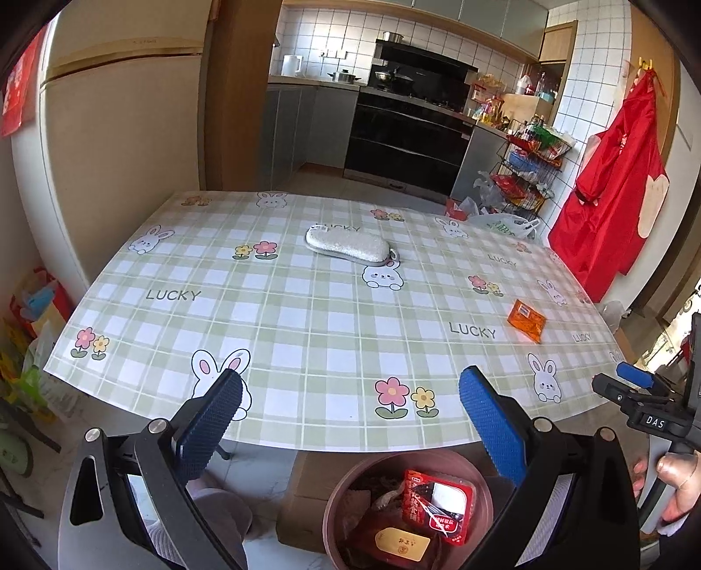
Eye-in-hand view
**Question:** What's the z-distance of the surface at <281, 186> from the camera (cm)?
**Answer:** That's 163.7 centimeters.

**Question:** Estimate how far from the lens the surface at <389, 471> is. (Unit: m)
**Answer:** It's roughly 0.406 meters from the lens.

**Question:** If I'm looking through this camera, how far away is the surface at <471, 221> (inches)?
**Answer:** Roughly 55.6 inches from the viewpoint.

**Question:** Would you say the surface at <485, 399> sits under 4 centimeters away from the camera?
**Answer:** no

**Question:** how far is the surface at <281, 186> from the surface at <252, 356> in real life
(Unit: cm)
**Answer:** Somewhere around 157.8 centimeters.

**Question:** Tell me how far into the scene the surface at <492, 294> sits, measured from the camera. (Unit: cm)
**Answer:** Roughly 47.8 centimeters from the viewpoint.

